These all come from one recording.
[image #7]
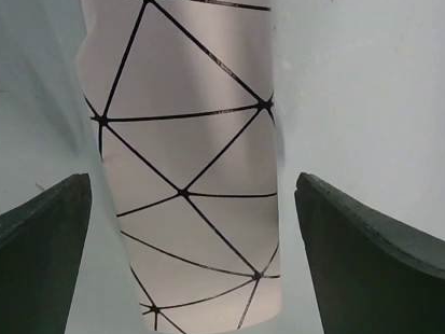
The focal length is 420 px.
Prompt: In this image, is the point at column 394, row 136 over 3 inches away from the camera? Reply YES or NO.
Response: YES

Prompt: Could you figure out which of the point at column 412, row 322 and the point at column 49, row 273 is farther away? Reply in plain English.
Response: My answer is the point at column 49, row 273.

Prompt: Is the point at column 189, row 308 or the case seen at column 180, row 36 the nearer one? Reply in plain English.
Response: The case seen at column 180, row 36, I think.

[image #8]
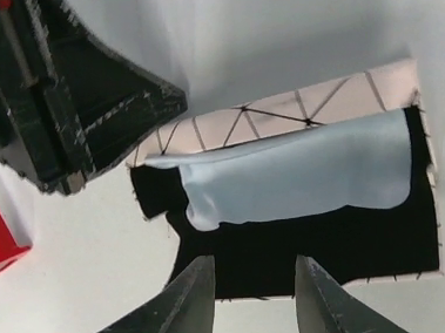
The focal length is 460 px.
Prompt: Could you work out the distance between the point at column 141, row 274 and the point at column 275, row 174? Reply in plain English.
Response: I get 5 inches.

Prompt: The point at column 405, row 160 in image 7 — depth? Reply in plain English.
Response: Looks like 7 inches.

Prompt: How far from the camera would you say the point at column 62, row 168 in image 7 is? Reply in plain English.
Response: 6 inches from the camera.

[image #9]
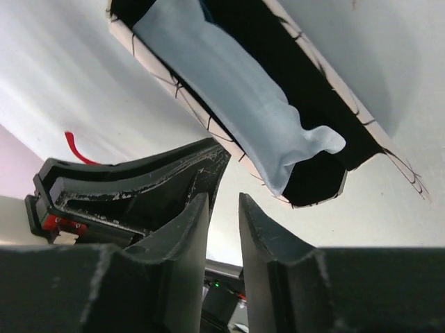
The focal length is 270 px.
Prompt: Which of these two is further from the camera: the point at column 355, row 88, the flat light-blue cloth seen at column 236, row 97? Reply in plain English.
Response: The flat light-blue cloth seen at column 236, row 97, it's more distant.

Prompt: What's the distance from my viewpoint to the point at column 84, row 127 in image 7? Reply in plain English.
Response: Around 6 inches.

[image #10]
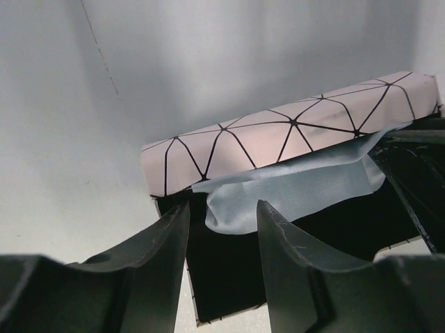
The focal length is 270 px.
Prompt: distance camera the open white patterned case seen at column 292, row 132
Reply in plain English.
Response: It's about 5 inches away.

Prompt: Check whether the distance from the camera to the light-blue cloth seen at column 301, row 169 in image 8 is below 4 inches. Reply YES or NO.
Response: NO

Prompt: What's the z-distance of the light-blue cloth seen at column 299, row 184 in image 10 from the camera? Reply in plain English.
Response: Maybe 7 inches.

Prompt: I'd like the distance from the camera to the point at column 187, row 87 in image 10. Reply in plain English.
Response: Approximately 6 inches.

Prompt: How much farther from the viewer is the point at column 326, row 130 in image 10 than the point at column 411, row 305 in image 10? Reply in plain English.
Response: About 4 inches further away.

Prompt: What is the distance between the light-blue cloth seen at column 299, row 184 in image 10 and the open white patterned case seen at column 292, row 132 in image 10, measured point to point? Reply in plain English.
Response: I get 2 inches.

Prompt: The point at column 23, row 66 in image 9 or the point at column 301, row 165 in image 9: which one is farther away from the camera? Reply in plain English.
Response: The point at column 23, row 66 in image 9 is more distant.

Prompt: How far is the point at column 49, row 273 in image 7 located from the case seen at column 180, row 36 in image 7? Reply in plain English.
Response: Roughly 3 inches in a straight line.

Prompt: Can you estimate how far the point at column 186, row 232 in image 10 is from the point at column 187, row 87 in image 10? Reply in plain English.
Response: 3 inches or so.

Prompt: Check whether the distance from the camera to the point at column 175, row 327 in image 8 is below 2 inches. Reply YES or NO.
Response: NO

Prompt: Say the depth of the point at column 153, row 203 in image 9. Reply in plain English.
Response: I'd estimate 7 inches.

